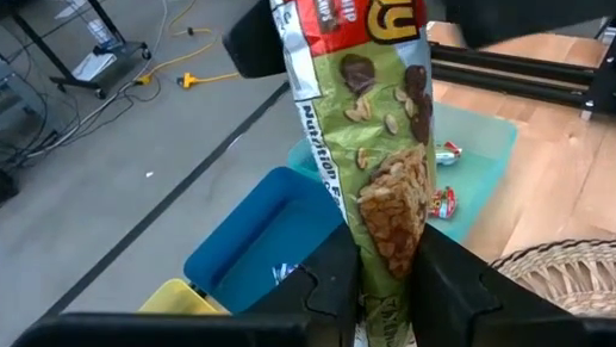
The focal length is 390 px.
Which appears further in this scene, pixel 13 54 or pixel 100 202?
pixel 13 54

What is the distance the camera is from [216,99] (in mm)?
2489

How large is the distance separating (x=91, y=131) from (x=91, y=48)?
1142mm

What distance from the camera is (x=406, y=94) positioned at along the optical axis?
7.8cm

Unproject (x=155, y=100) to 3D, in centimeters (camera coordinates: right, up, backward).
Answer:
(-104.5, 50.2, -270.4)

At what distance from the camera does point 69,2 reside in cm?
418.4

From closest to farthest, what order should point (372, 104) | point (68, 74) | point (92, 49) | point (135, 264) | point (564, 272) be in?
point (372, 104), point (564, 272), point (135, 264), point (68, 74), point (92, 49)

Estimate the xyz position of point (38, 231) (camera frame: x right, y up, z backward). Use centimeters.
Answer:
(-139.5, -30.2, -207.5)

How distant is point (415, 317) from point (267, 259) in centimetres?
44.9

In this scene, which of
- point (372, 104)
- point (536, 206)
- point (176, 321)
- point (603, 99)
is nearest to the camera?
point (176, 321)

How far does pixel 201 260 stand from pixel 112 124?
2498mm

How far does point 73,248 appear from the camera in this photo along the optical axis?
6.282ft

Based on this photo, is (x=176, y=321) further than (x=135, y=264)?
No

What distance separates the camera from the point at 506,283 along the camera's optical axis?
6.4 centimetres

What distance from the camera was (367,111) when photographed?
7.8 centimetres

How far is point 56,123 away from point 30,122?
0.23 metres

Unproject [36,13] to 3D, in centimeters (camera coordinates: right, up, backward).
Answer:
(-294.0, 173.6, -429.4)

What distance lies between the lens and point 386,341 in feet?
0.30

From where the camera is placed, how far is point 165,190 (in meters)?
2.02

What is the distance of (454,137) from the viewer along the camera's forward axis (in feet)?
1.76

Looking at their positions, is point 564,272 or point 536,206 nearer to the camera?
point 564,272

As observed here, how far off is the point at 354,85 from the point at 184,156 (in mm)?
2200

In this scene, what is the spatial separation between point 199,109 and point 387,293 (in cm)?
251.7
